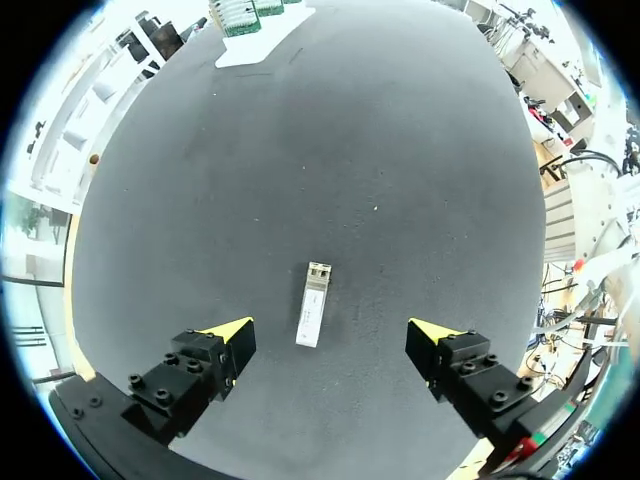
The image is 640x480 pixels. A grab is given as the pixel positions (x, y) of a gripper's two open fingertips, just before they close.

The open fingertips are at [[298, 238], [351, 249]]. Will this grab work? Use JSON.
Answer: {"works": false, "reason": "misses"}

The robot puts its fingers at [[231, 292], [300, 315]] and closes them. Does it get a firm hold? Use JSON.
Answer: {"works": false, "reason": "misses"}

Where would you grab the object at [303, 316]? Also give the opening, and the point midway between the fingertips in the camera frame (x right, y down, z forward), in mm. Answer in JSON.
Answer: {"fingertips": [[286, 300], [341, 310]], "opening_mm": 37, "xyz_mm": [-11, 40, 134]}

